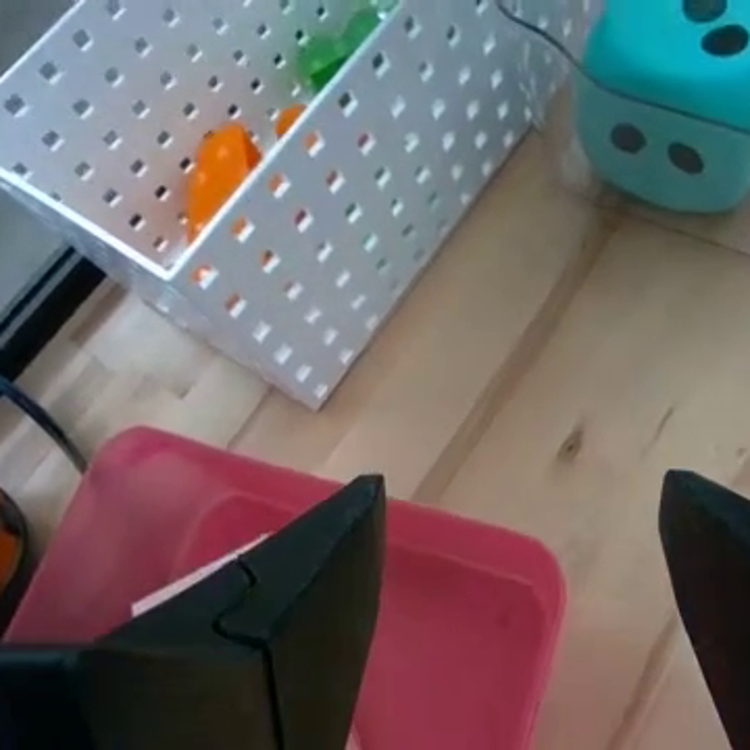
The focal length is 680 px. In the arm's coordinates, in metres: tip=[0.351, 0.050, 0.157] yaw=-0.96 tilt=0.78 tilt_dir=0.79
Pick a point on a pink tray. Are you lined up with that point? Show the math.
Pink tray: pixel (430, 573)
Going straight down, the gripper lands at: (570, 596)
Gap right in the picture: about -0.058 m
Gap up in the picture: about 0.014 m
Picture right, in the arm's axes = (cos(yaw), sin(yaw)) = (cos(-0.96), sin(-0.96)) = (0.574, -0.819)
Picture up, in the arm's axes = (-sin(yaw), cos(yaw)) = (0.819, 0.574)
Move = gap right * picture right + gap up * picture up = -0.058 * (0.574, -0.819) + 0.014 * (0.819, 0.574) = (-0.022, 0.056) m
Goal = tip + move = (0.351, 0.050) + (-0.022, 0.056) = (0.329, 0.106) m
Distance to move = sqrt((-0.022)^2 + 0.056^2) = 0.060 m
Lined up (within 0.02 m)? 0.060 >= 0.02, so no
